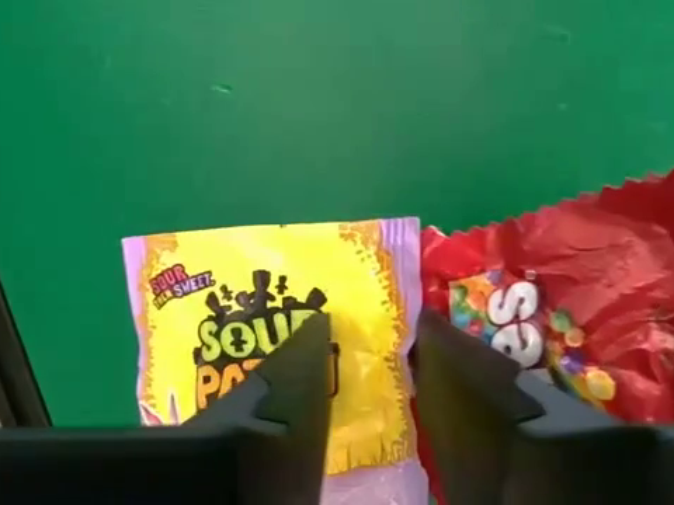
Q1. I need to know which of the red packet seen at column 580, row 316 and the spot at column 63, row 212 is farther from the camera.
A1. spot at column 63, row 212

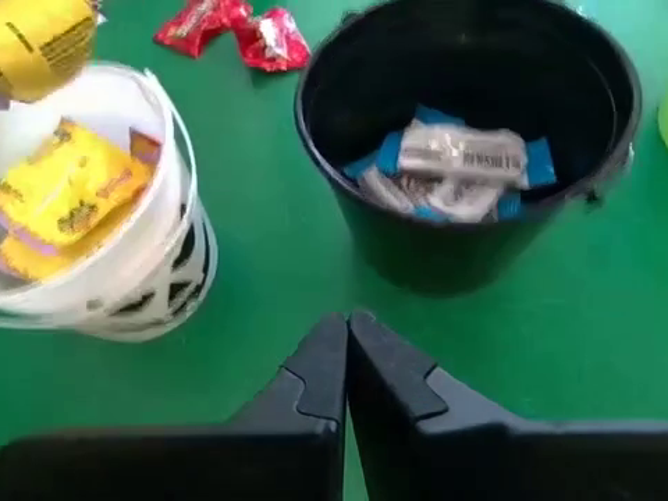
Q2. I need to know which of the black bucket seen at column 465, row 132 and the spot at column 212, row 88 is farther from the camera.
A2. spot at column 212, row 88

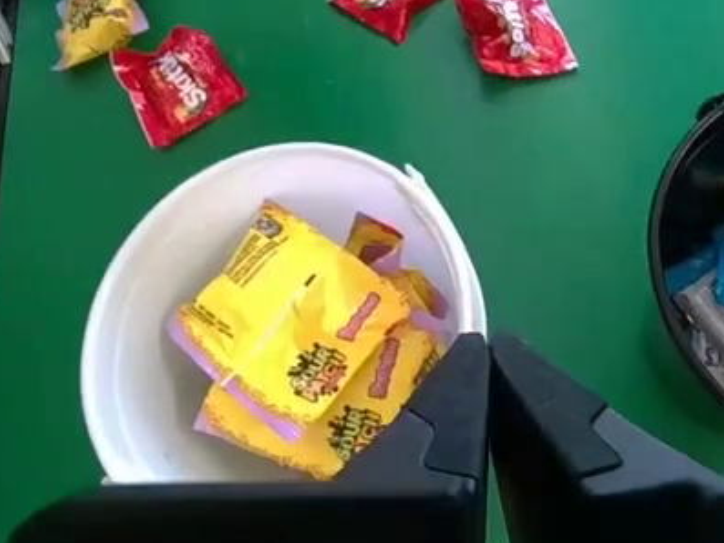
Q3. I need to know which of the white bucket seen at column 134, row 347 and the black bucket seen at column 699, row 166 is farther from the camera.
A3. white bucket

